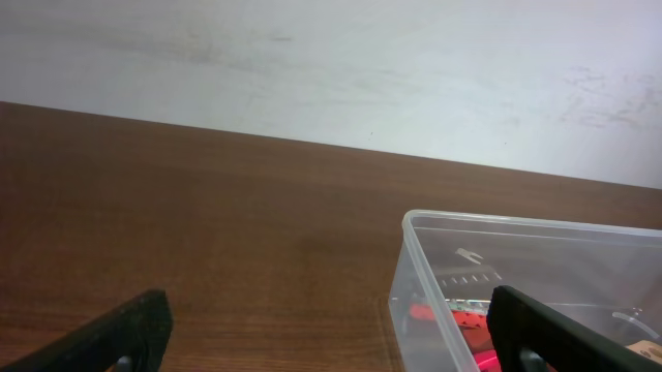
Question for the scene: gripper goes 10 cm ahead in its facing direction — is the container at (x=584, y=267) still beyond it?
yes
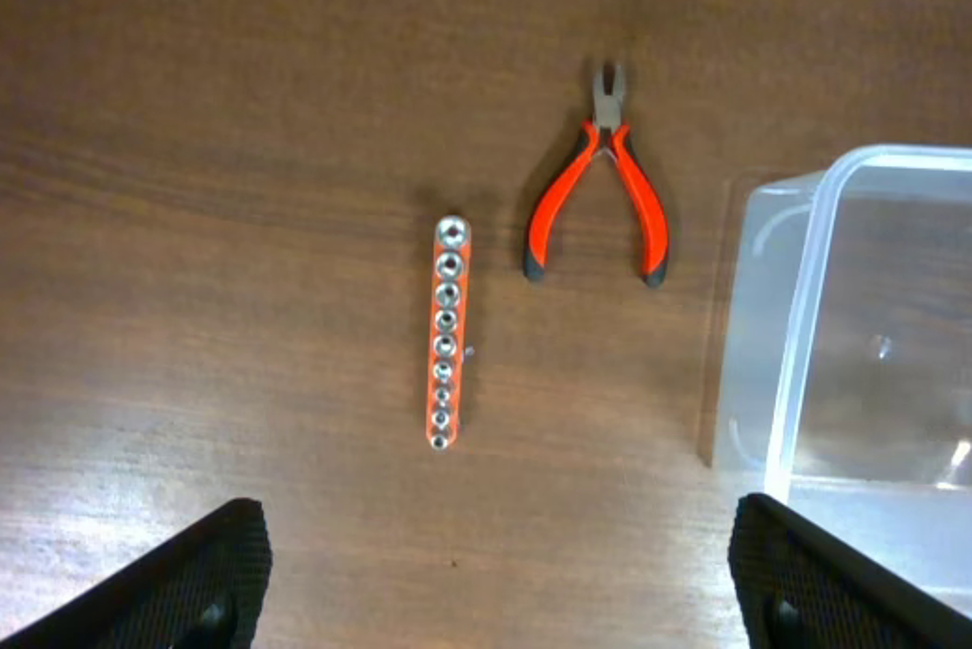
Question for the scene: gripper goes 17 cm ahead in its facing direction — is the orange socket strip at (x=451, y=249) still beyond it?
yes
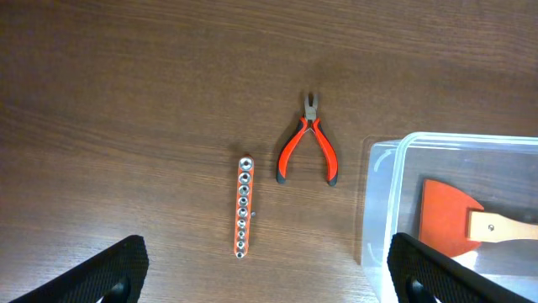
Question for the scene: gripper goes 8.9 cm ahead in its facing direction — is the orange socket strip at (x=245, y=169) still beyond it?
yes
